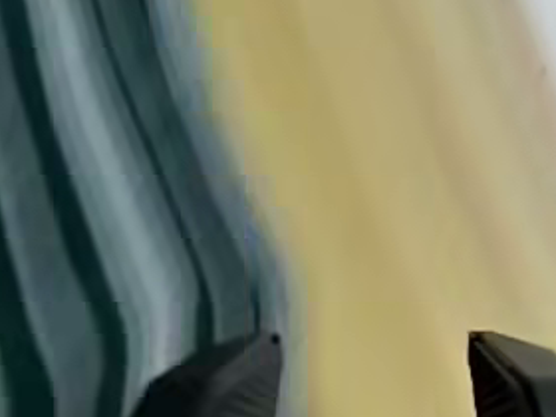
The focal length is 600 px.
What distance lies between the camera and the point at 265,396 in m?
0.083

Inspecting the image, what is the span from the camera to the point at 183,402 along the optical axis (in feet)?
0.222

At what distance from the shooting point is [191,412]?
66 mm

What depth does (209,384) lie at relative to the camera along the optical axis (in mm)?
71
